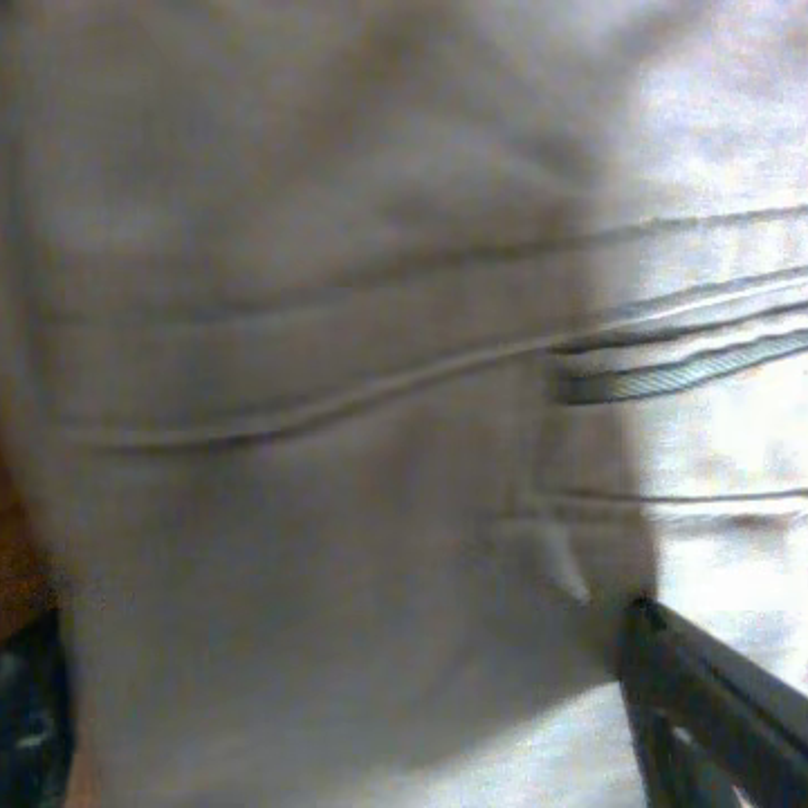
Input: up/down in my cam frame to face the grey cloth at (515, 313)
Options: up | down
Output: up
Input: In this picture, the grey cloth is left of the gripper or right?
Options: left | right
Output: right
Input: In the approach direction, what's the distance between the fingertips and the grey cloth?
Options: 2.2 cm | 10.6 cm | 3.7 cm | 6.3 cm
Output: 2.2 cm
